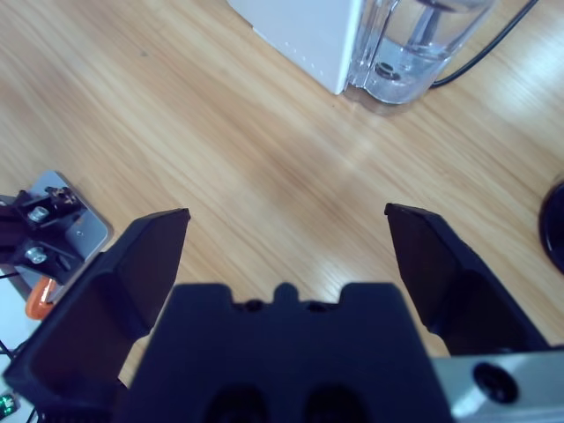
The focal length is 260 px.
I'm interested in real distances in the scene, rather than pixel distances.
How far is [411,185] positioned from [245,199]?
0.17 meters

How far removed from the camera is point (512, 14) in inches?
10.64

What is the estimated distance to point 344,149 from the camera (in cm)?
27.5

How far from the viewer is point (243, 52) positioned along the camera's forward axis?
29.2 centimetres

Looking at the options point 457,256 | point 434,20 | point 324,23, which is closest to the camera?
point 457,256

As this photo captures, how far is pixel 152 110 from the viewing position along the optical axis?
29.6 centimetres

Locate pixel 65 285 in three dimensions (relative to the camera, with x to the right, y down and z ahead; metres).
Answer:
(-0.242, 0.067, 0.280)

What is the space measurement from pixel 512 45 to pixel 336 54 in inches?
8.20

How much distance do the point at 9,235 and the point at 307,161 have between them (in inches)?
11.52

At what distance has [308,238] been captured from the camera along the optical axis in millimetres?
271

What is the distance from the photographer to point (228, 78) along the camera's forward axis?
29.1 cm

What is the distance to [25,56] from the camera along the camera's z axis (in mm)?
316

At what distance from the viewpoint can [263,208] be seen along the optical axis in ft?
0.91

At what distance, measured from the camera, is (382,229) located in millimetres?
266

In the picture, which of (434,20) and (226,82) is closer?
(434,20)

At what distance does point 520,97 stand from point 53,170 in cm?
51.9

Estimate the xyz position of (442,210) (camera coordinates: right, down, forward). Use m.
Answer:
(0.155, -0.013, 0.263)

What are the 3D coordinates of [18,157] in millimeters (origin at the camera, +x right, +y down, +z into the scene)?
(-326, -80, 305)

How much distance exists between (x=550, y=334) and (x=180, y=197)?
39.8cm

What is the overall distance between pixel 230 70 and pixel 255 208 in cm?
15.9

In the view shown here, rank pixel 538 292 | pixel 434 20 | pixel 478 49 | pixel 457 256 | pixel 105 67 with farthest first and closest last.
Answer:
pixel 105 67
pixel 478 49
pixel 538 292
pixel 434 20
pixel 457 256

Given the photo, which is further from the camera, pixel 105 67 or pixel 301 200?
pixel 105 67

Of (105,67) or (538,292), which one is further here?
(105,67)
